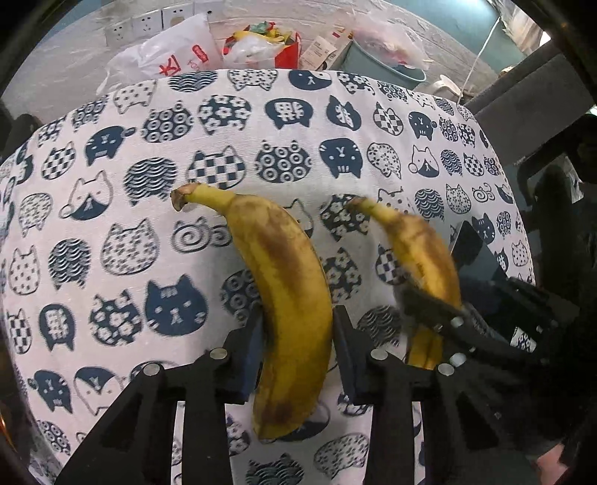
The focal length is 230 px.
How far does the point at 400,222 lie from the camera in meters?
0.135

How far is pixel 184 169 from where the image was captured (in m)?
0.135

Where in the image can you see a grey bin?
(388, 63)

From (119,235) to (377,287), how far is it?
182 mm

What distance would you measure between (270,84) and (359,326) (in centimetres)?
20.2

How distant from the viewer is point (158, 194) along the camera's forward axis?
0.128 m

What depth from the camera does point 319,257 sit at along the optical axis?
15.4 centimetres

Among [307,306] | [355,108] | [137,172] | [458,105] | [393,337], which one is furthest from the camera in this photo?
[458,105]

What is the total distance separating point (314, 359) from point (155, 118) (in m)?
0.194

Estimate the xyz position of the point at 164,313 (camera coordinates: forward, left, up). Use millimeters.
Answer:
(116, 79, -37)

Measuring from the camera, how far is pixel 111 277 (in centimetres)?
10.8

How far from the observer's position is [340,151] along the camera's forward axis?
0.552 feet

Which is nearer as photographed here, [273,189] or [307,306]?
[307,306]

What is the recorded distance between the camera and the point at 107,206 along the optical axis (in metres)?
0.114

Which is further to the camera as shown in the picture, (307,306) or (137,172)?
(137,172)

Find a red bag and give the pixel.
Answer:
(261, 40)

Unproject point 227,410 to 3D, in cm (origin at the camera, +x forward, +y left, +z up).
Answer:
(11.2, 4.3, -9.8)

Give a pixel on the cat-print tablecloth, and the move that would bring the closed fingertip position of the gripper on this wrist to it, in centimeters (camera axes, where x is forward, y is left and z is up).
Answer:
[111,186], offset (-1.5, 12.9, 8.0)

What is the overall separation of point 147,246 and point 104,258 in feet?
0.110

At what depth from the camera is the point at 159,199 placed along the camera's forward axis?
0.128 metres
